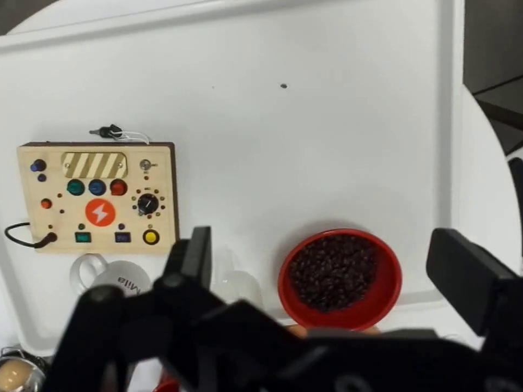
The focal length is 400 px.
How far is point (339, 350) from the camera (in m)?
0.087
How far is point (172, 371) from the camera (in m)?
0.112
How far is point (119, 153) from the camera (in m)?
0.498
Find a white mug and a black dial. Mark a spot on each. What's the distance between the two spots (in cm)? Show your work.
White mug: at (120, 274), depth ≈ 54.9 cm
Black dial: at (146, 200), depth ≈ 51.3 cm
Difference in the image plane ≈ 11.1 cm
Depth difference = 54.9 - 51.3 = 3.6 cm
Straight-line distance = √(difference in the image plane² + depth difference²) = √(11.1² + 3.6²) = 11.7 cm
